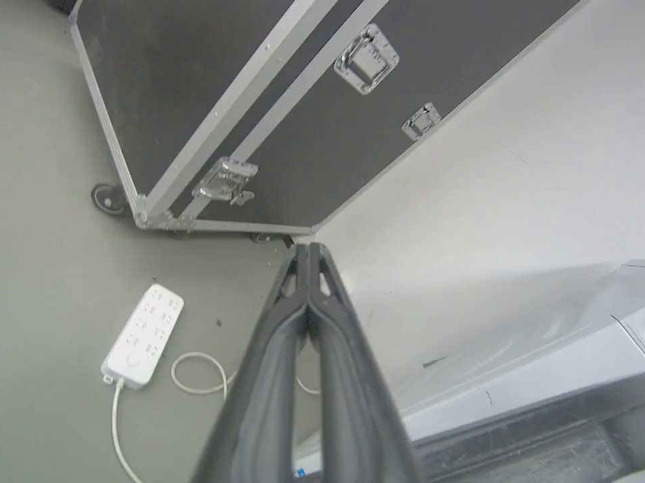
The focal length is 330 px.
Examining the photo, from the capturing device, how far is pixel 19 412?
520 mm

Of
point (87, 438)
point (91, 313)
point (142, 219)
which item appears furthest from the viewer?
point (142, 219)

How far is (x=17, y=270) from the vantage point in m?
0.656

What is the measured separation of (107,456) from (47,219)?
0.573 meters

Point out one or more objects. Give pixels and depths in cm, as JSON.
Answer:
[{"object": "black flight case", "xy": [321, 135], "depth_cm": 92.7}, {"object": "white power strip", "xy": [143, 335], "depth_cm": 74.5}]

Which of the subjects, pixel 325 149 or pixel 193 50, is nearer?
pixel 193 50

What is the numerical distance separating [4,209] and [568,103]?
154.0 centimetres

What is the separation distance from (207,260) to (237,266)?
0.116 metres

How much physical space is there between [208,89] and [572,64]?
1055mm

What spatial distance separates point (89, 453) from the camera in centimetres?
55.4

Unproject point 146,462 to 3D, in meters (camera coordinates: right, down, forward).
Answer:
(-0.334, 0.422, 0.607)

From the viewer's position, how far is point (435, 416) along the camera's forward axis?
1.946ft

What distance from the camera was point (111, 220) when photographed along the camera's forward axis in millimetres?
916

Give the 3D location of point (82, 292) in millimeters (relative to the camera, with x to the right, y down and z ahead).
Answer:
(-550, 119, 728)

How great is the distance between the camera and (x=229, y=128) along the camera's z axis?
29.07 inches

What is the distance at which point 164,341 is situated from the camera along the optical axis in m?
0.769

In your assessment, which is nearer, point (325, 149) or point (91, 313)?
point (91, 313)

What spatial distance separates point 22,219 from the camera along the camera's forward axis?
0.729m
